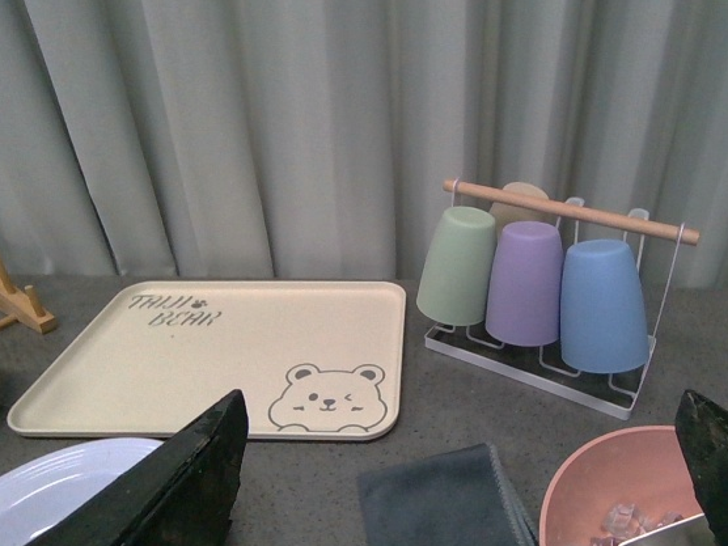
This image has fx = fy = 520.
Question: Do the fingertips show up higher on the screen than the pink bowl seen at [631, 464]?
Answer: yes

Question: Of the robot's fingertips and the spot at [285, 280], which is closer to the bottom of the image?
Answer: the robot's fingertips

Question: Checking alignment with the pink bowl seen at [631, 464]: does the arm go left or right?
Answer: right

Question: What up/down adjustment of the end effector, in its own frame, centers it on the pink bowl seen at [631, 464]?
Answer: down: 21.5 centimetres

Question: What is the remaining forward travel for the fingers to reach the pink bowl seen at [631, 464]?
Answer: approx. 17.3 centimetres

